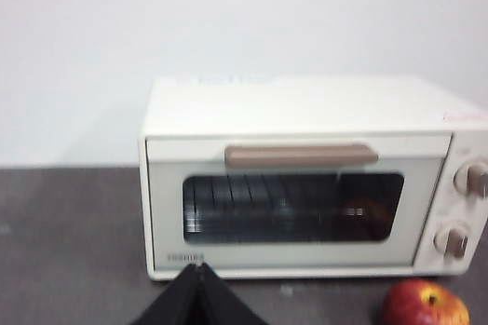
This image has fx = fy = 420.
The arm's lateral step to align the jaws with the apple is 20.4 centimeters to the right.
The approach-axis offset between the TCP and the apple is 21.4 centimeters.
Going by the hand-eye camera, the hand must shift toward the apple down.
